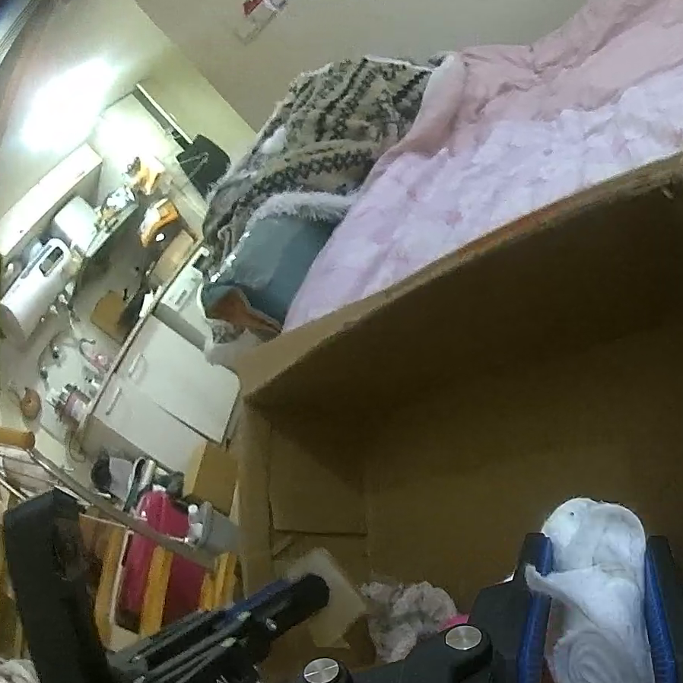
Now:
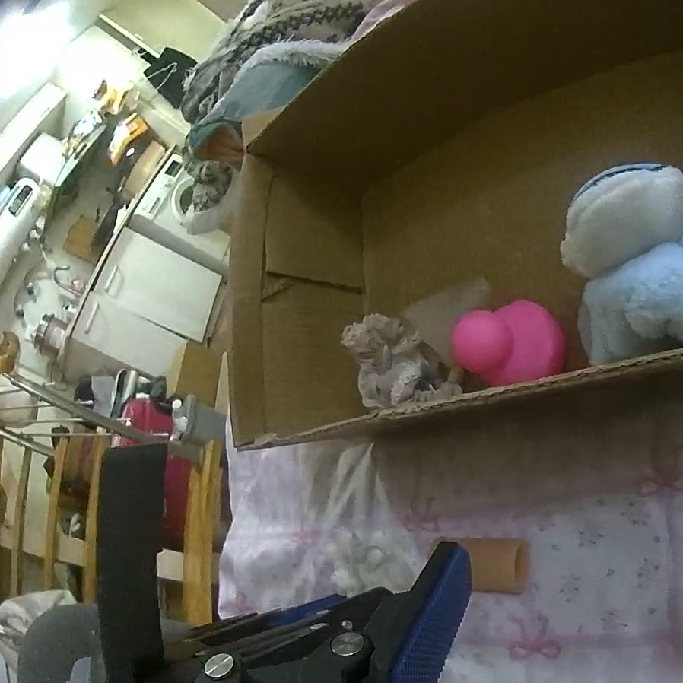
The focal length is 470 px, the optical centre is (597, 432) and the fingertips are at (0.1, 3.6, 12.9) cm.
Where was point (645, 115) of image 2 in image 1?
[622, 410]
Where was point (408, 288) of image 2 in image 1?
[407, 546]
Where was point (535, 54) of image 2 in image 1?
[515, 337]
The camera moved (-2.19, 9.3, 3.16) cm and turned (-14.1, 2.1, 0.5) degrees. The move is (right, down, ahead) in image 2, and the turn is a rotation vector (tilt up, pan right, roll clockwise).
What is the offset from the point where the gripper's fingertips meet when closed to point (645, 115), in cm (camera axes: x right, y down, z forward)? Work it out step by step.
Same point in image 1: (622, 410)
Lens distortion: too large to triangulate
Estimated depth: about 19.7 cm
Right of the camera: about 2.4 cm
Down from the camera: about -16.0 cm
From the fingertips = (right, down, depth) - fingertips = (2.4, -16.0, 19.7) - (0.1, 3.6, 12.9) = (2.3, -19.6, 6.8) cm
Between the fingers? no
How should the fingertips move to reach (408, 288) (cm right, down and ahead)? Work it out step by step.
Same point in image 1: (407, 546)
Lens distortion: too large to triangulate
Estimated depth: about 25.8 cm
Right of the camera: about -11.4 cm
Down from the camera: about -8.7 cm
From the fingertips = (right, down, depth) - fingertips = (-11.4, -8.7, 25.8) - (0.1, 3.6, 12.9) = (-11.5, -12.3, 12.9) cm
Between the fingers? no
